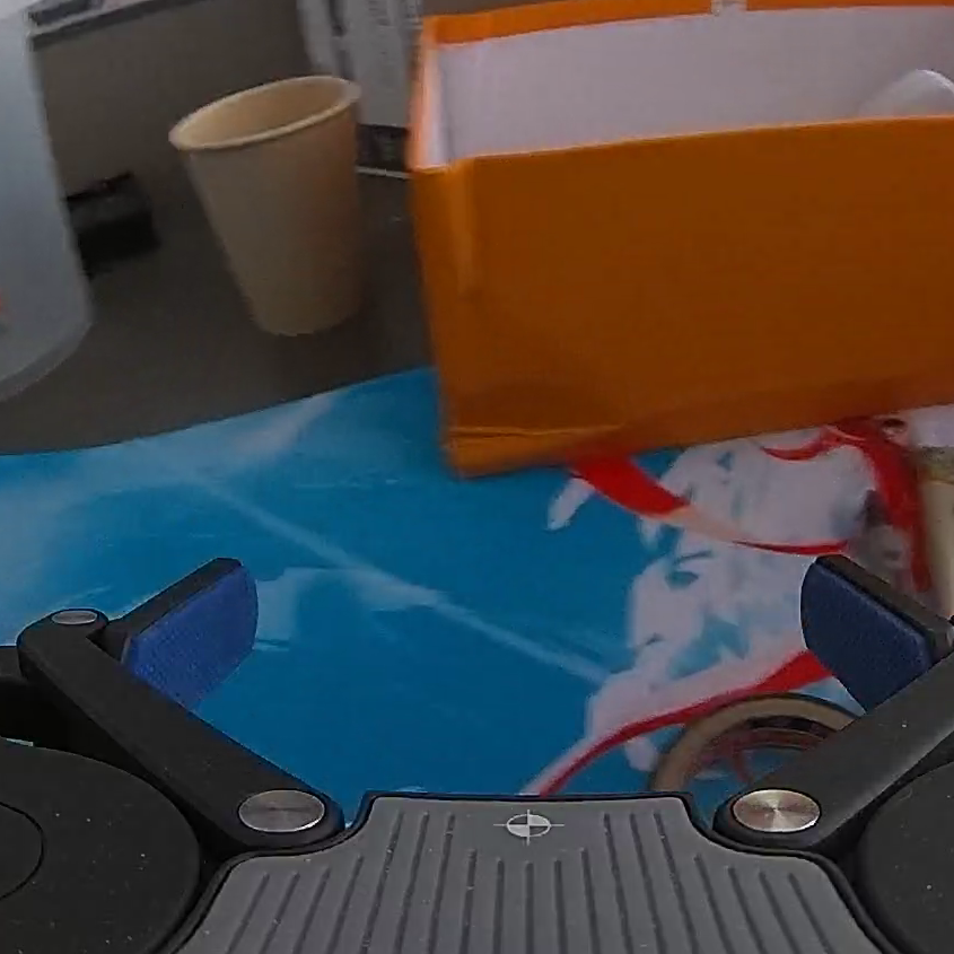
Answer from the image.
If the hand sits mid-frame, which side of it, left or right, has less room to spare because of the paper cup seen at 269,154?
Left
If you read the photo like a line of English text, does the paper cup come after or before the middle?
Before
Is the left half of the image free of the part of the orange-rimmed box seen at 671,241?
Yes
